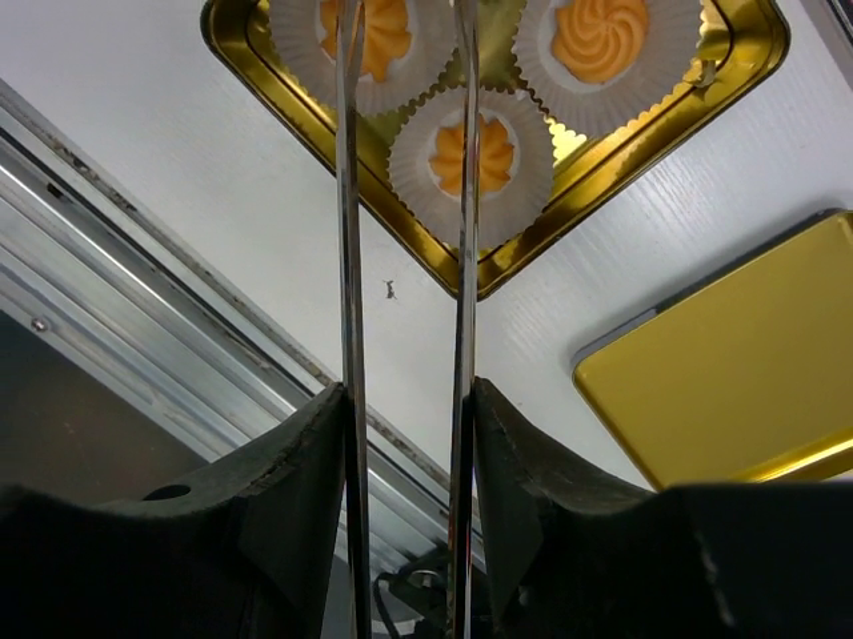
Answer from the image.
Counting pixel columns from the left edge, does the rectangular gold-lined tin located at (x=744, y=32) come before the middle column?
No.

Relative to the rectangular gold-lined tin located at (x=744, y=32), is the camera's pointing error a leftward one?
Yes.

